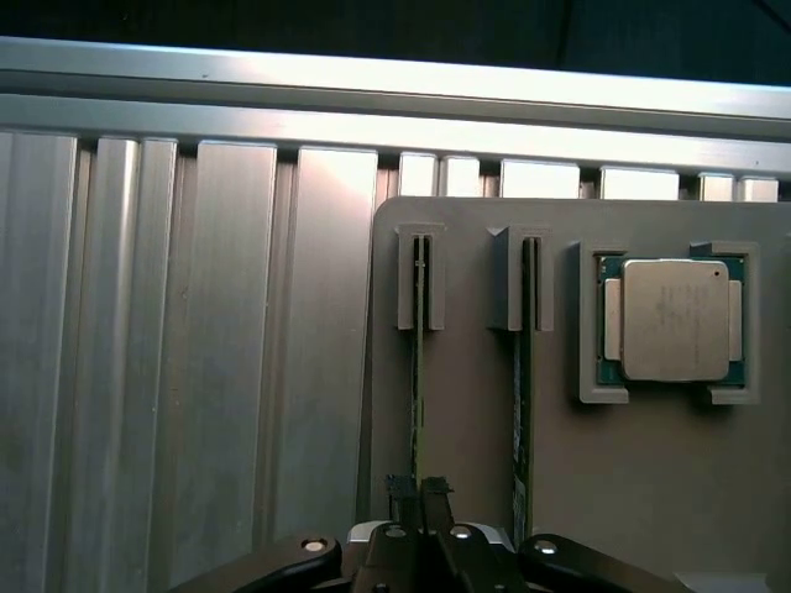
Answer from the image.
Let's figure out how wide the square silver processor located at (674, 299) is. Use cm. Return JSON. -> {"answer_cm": 3.8}
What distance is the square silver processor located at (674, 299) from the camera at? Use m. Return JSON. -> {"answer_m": 0.169}
